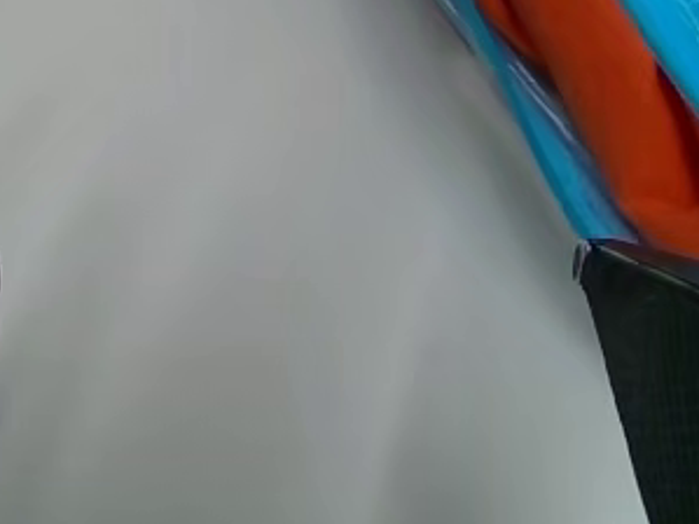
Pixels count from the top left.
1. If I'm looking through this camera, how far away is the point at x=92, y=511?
approximately 14.1 cm
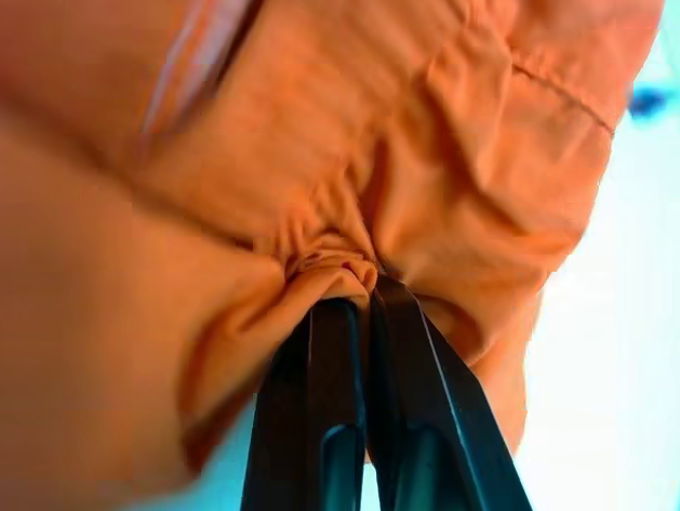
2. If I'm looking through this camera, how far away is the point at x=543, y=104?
approximately 9.6 cm
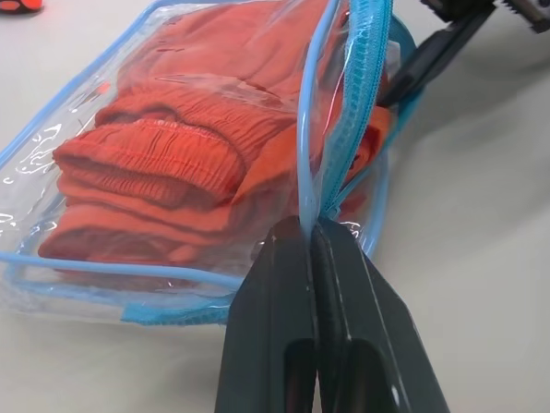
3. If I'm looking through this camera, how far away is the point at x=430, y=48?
approximately 16.3 cm
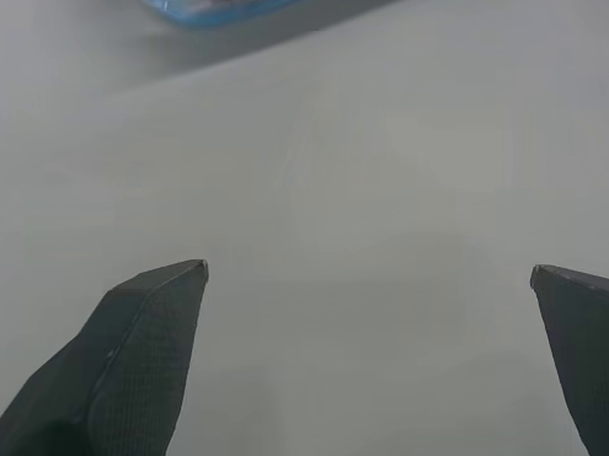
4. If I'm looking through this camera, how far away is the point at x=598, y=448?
approximately 7.2 cm
